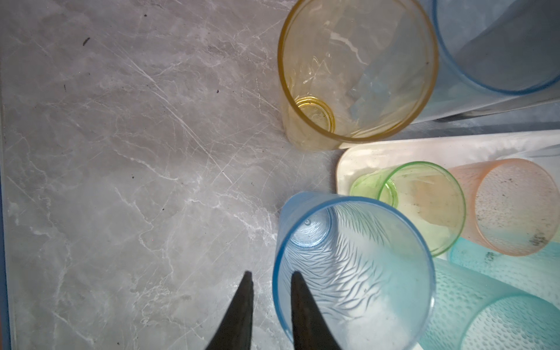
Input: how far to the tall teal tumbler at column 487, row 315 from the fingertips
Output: 13.8 cm.
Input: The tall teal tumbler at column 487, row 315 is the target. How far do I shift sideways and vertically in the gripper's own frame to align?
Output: Right: 13.2 cm; down: 4.0 cm.
